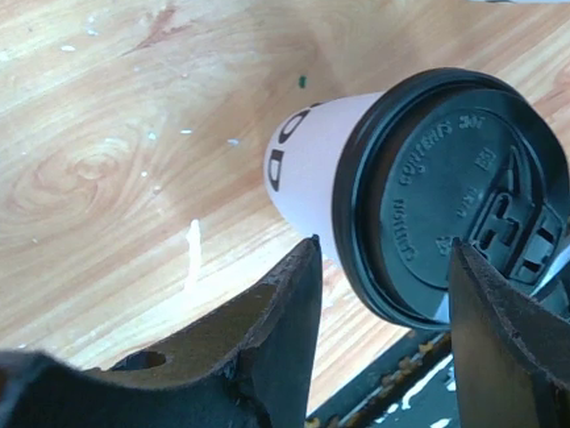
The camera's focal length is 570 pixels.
Relative to the camera, point [365, 332] sits at a depth of 31.4 centimeters.
The image puts point [62, 146] at a depth of 24.1 centimeters.
The distance separating point [444, 257] and point [215, 90] is roughly 13.3 centimeters.
Seen from the camera, point [416, 274] lies at a depth of 17.3 centimeters.
